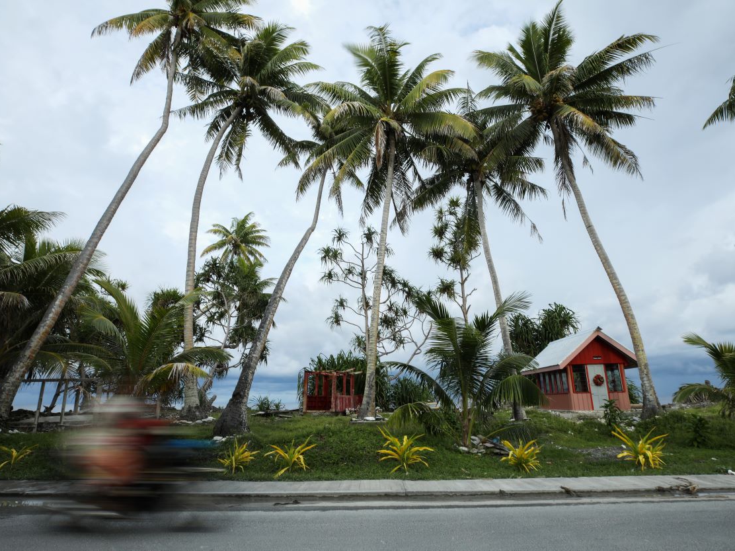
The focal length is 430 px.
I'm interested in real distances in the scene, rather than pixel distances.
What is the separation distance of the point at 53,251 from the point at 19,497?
11266 millimetres

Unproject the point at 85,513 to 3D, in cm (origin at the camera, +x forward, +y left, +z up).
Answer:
(485, 319, -269)

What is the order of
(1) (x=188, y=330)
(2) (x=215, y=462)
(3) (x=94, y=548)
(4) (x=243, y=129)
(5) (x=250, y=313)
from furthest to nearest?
(5) (x=250, y=313) → (4) (x=243, y=129) → (1) (x=188, y=330) → (2) (x=215, y=462) → (3) (x=94, y=548)

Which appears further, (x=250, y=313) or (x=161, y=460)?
(x=250, y=313)

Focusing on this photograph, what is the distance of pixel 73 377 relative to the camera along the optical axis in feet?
48.6

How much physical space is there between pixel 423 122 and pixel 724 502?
1484cm

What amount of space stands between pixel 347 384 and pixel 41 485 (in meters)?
15.4

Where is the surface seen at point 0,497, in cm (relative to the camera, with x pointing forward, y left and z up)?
(744, 636, -386)

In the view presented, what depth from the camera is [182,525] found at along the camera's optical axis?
5.50m

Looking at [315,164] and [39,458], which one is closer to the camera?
[39,458]

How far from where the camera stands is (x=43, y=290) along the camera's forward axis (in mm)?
15351

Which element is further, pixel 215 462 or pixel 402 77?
pixel 402 77

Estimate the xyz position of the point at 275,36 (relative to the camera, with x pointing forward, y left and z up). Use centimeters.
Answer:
(1823, 391, 1017)

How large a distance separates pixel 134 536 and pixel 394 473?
5307mm

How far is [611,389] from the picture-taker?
21.9 m

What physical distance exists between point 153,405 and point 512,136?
16.9 metres

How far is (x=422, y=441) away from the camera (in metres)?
11.2

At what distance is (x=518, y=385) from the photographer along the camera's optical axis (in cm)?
1034

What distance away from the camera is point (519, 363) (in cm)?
1104

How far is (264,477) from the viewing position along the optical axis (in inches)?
345

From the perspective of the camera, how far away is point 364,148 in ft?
56.4

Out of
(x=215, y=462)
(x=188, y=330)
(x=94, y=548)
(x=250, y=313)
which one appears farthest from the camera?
(x=250, y=313)

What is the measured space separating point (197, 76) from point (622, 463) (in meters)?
21.0
